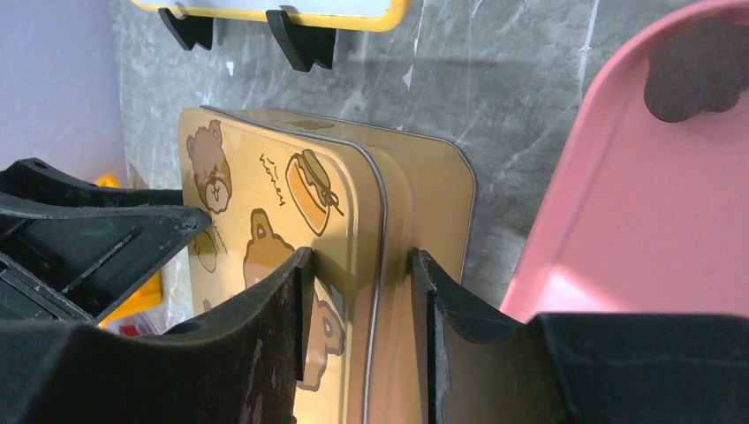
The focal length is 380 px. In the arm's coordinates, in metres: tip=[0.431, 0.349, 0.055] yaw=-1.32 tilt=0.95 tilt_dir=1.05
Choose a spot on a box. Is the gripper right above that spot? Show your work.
Box: pixel (350, 189)
Spot straight below the gripper: (366, 258)
Error right in the image ≈ 0.007 m (measured parallel to the ground, though from here the point appears left of the landing spot)
Error up in the image ≈ 0.030 m
Image right, in the arm's axes = (cos(yaw), sin(yaw)) = (cos(-1.32), sin(-1.32)) = (0.248, -0.969)
Image up, in the arm's axes = (-sin(yaw), cos(yaw)) = (0.969, 0.248)
Move = error right × image right + error up × image up = 0.007 × (0.248, -0.969) + 0.030 × (0.969, 0.248) = (0.031, 0.001) m
Goal = tip + move = (0.431, 0.349) + (0.031, 0.001) = (0.462, 0.350) m
Length of the move = √(0.031² + 0.001²) = 0.031 m
Lined up (within 0.02 m)? 0.031 ≥ 0.02, so no
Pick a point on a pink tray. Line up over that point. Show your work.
Pink tray: pixel (638, 245)
Spot straight below the gripper: (366, 258)
Error right in the image ≈ 0.078 m
Error up in the image ≈ 0.011 m
Image right, in the arm's axes = (cos(yaw), sin(yaw)) = (cos(-1.32), sin(-1.32)) = (0.248, -0.969)
Image up, in the arm's axes = (-sin(yaw), cos(yaw)) = (0.969, 0.248)
Move = error right × image right + error up × image up = 0.078 × (0.248, -0.969) + 0.011 × (0.969, 0.248) = (0.030, -0.073) m
Goal = tip + move = (0.431, 0.349) + (0.030, -0.073) = (0.461, 0.276) m
Length of the move = √(0.030² + (-0.073)²) = 0.079 m
Lined up to begin with (within 0.02 m)? 0.079 ≥ 0.02, so no
